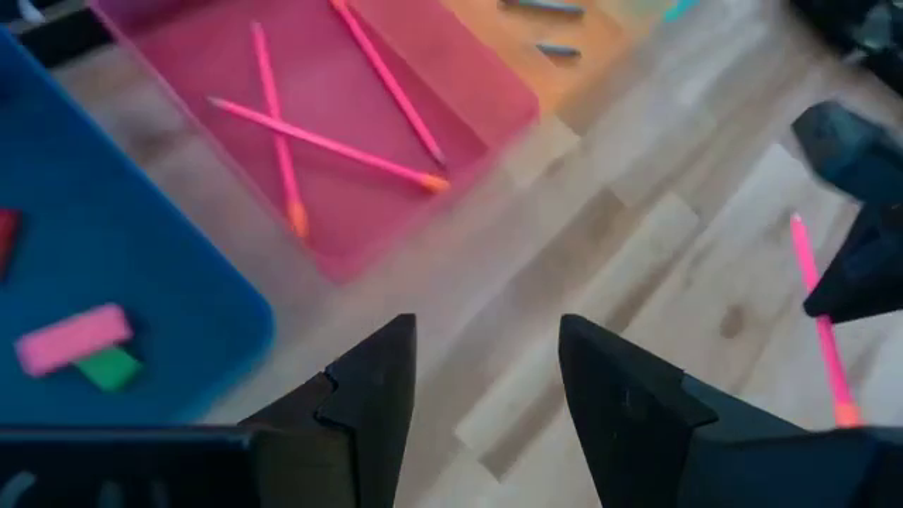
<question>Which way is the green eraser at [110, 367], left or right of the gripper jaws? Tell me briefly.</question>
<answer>Easy: left.</answer>
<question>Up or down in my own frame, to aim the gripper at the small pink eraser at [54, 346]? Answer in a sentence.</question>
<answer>You'd move down.</answer>
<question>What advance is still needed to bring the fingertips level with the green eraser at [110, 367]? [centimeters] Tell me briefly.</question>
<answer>Close to 12.0cm.</answer>
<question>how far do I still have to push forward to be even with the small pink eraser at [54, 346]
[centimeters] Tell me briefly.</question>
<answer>11.4cm forward.</answer>
